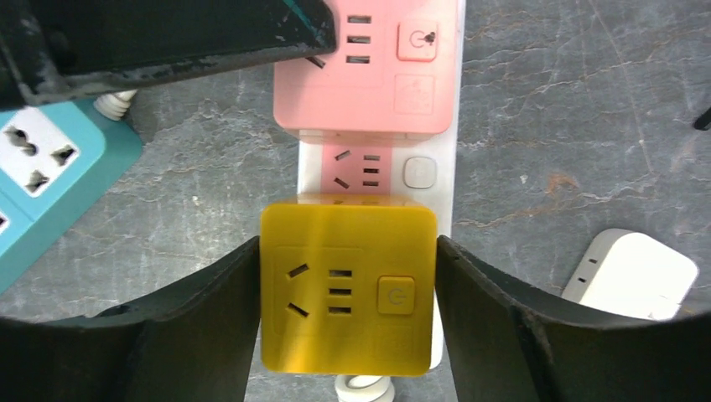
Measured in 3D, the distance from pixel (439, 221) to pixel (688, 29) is 7.4 inches.
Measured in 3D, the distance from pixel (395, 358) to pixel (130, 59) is 4.5 inches.
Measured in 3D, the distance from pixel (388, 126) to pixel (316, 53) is 1.2 inches.
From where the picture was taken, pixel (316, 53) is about 4.3 inches away.
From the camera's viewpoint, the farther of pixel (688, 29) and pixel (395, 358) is pixel (688, 29).
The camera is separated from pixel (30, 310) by 8.3 inches.
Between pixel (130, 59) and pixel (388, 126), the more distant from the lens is pixel (388, 126).
